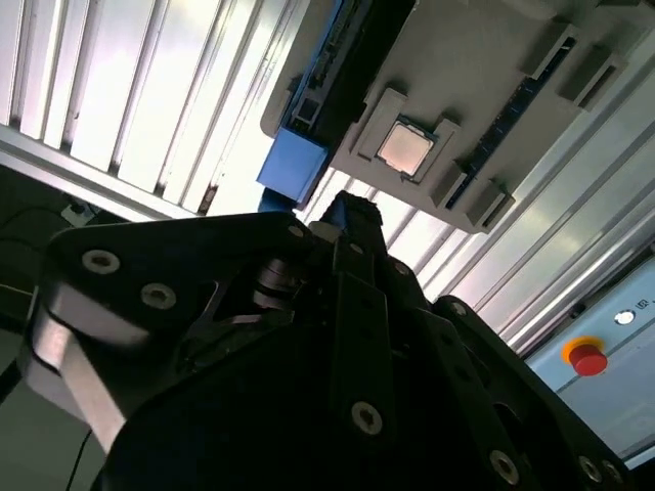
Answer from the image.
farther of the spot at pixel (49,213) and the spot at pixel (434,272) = The spot at pixel (49,213)
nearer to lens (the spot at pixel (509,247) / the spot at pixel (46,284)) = The spot at pixel (46,284)
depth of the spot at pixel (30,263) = 140.6 cm
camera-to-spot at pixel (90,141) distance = 32.9 cm
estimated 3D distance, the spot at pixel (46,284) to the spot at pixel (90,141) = 31.1 cm
